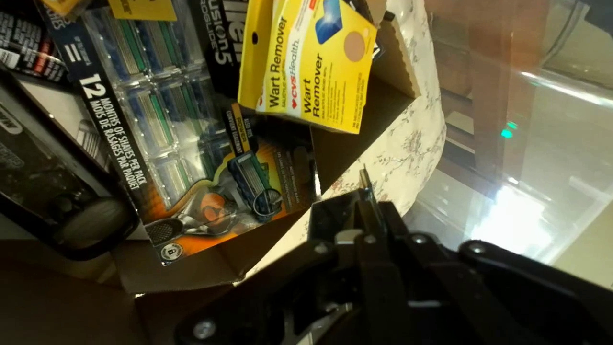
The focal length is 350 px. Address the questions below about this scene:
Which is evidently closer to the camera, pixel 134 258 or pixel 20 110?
pixel 20 110

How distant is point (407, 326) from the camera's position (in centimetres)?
7.5

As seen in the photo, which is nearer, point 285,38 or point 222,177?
point 285,38

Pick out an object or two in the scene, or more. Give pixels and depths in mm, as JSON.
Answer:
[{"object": "razor pack", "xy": [182, 120], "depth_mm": 213}]

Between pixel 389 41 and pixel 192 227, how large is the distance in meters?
0.205

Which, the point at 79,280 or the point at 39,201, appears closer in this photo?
the point at 39,201

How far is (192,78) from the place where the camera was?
20.7 cm

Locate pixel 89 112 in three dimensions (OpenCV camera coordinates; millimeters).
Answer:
(-117, -33, 188)

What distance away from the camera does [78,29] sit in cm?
17.3

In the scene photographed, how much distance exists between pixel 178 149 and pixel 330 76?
0.107 m

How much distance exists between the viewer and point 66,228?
9.62 inches

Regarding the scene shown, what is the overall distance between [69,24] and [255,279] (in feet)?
0.522

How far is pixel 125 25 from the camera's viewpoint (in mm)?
182

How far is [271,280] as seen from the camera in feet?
0.331

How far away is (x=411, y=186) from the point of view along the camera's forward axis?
1.915 ft

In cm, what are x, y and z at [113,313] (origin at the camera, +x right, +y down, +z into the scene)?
(-17.0, 12.1, 30.6)

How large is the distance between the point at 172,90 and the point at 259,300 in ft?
0.503

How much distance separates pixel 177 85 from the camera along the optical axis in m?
0.204
